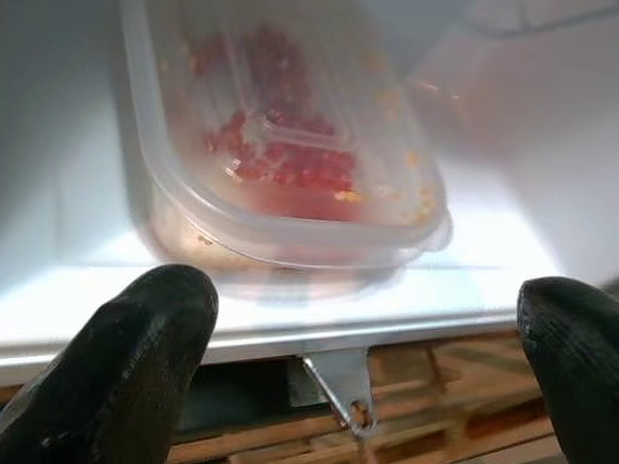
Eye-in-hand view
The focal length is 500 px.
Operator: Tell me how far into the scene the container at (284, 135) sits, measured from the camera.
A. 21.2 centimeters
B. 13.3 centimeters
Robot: A.
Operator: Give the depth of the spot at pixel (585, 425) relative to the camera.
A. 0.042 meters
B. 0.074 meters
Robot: B.
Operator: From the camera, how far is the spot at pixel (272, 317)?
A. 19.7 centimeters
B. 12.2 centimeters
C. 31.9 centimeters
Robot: A.
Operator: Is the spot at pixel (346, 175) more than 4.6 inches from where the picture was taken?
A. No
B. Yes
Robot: B.
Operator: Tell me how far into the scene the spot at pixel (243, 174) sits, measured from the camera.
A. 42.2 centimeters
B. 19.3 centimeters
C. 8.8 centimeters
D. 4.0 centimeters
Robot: B.
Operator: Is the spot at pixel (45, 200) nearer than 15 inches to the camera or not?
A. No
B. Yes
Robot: B.
